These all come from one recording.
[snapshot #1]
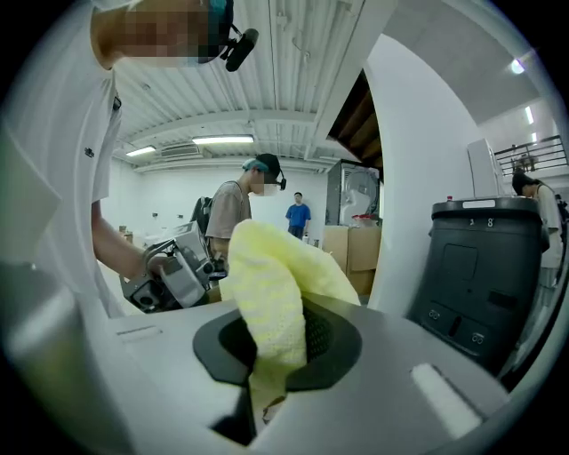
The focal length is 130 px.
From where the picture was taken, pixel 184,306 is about 0.3 ft away.
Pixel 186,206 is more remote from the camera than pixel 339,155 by 1.7 ft.
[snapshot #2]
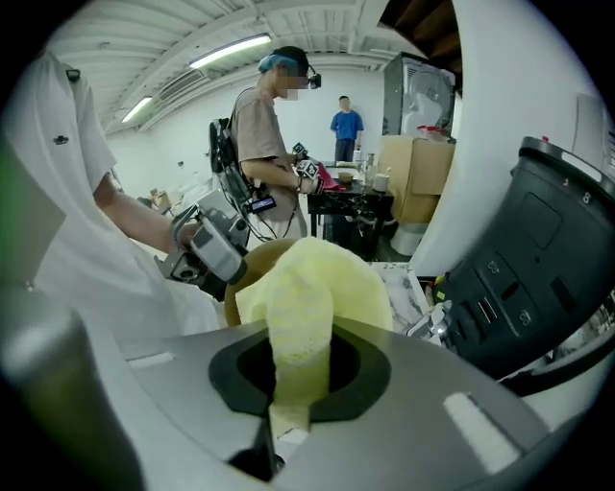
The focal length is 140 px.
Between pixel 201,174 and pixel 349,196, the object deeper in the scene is pixel 201,174.
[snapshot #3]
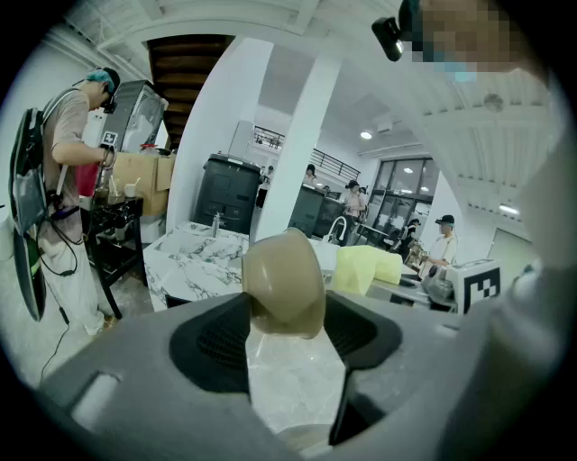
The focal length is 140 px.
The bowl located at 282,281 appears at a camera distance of 0.3 ft.
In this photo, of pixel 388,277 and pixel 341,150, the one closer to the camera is pixel 388,277.
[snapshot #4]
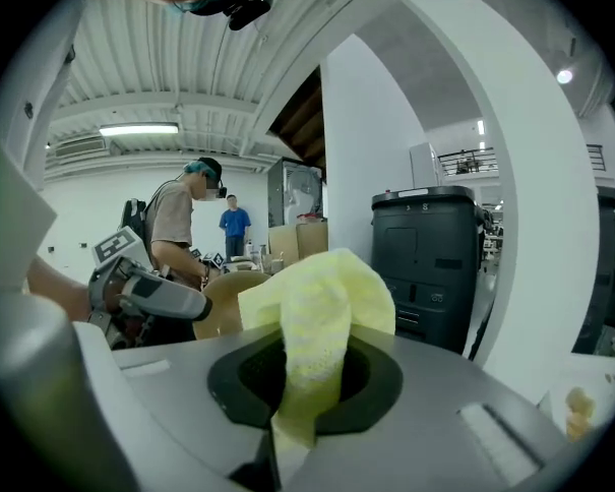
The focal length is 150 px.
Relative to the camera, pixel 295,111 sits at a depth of 5.3 ft.
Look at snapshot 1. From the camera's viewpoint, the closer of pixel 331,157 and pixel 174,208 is pixel 331,157.
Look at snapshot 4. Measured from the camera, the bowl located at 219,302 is 0.5 ft away.
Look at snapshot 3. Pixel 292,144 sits 2.9 ft from the camera.
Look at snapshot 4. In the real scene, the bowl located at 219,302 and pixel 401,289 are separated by 2.6 ft, point to point.
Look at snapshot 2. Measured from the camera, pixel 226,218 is 0.6 ft away.
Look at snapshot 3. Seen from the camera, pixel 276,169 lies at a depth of 3.0 ft.
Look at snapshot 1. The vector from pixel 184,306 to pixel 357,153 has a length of 9.1 ft.
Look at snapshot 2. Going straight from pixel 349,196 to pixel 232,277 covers 2.6 ft.
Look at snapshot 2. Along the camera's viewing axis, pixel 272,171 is 1.8 ft out.
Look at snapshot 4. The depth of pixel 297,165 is 5.6 ft.
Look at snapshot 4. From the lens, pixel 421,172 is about 5.0 ft away.
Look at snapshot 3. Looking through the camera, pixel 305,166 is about 3.1 ft away.
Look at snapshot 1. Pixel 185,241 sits 0.6 ft from the camera.
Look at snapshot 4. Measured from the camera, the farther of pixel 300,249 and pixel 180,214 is pixel 300,249.
